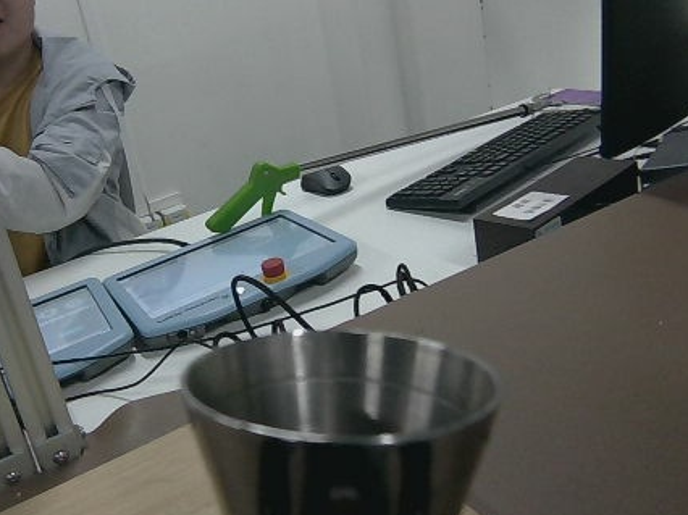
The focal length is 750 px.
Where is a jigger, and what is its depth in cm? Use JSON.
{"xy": [341, 439], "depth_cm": 14.7}
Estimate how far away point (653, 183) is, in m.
0.939
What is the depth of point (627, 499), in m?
0.395
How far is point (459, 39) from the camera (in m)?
2.285
